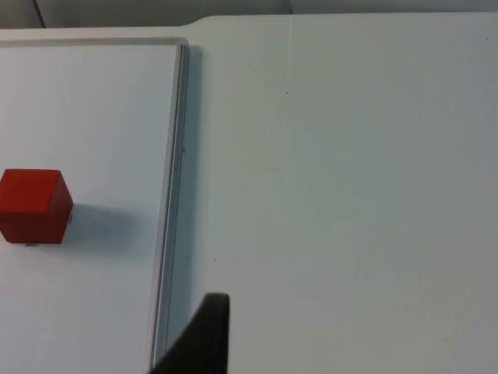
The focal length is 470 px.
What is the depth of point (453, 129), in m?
0.551
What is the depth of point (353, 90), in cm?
60.3
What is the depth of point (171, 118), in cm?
56.4
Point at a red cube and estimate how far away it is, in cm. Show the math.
Position in the image: (35, 198)
Edge pixels: (36, 169), (36, 242)
Size in the image = 242 − 169 = 73 px
Real size ≈ 6.8 cm
Distance = focal length × real size / size in the image = 470 × 6.8 / 73 = 43.8 cm
